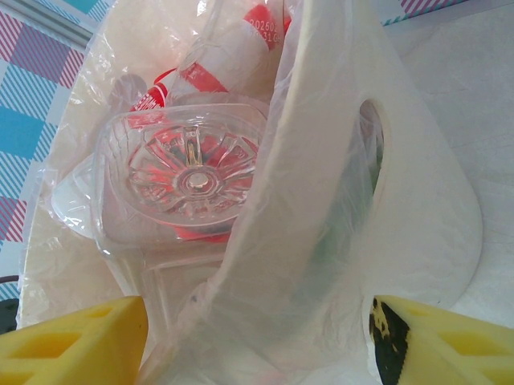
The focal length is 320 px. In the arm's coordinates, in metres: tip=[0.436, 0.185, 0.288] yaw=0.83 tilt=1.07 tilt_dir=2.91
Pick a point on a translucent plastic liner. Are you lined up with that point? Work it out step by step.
Translucent plastic liner: pixel (321, 200)
Going straight down, the gripper lands at: (258, 312)
Offset right in the picture: about 0.028 m
Offset up in the picture: about 0.026 m
Picture right, in the arm's axes = (cos(yaw), sin(yaw)) = (cos(0.83), sin(0.83)) = (0.675, 0.738)
Picture up, in the arm's axes = (-sin(yaw), cos(yaw)) = (-0.738, 0.675)
Move = offset right * picture right + offset up * picture up = 0.028 * (0.675, 0.738) + 0.026 * (-0.738, 0.675) = (0.000, 0.038) m
Target = tip + move = (0.436, 0.185) + (0.000, 0.038) = (0.436, 0.223) m
Distance to move = sqrt(0.000^2 + 0.038^2) = 0.038 m
Lined up (within 0.02 m)? 0.038 >= 0.02, so no
